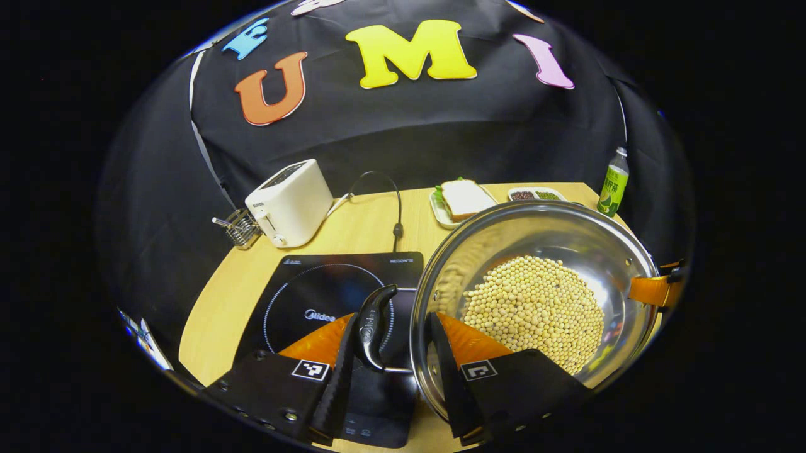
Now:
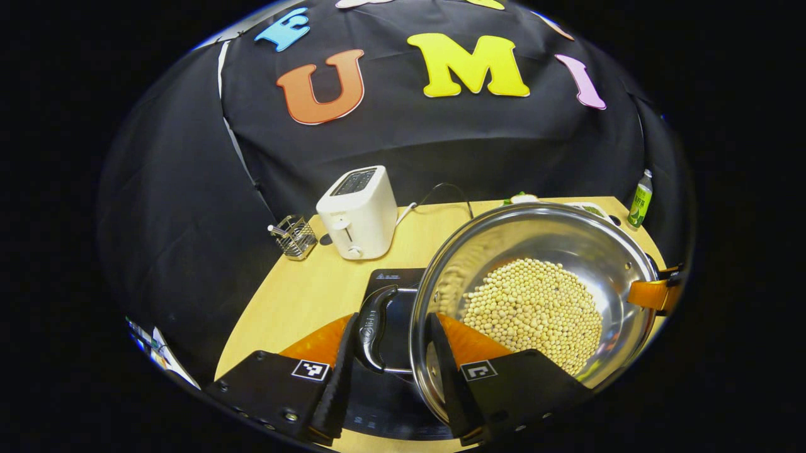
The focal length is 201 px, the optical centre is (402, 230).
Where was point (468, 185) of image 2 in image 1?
[407, 174]
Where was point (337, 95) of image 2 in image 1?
[282, 96]
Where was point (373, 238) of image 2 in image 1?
[293, 227]
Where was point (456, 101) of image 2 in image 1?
[394, 90]
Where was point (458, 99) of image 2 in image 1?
[396, 88]
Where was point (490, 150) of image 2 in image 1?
[430, 136]
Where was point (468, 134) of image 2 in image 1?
[405, 121]
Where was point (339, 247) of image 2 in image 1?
[268, 236]
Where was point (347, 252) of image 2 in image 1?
[273, 240]
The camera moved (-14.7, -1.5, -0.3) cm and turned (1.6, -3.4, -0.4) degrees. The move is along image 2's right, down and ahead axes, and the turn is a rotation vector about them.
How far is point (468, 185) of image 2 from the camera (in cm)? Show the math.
Match in image 1: (407, 174)
Lens distortion: too large to triangulate
Depth: about 58.5 cm
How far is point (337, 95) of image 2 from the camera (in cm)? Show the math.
Match in image 1: (282, 96)
Lens distortion: too large to triangulate
Depth: about 43.0 cm
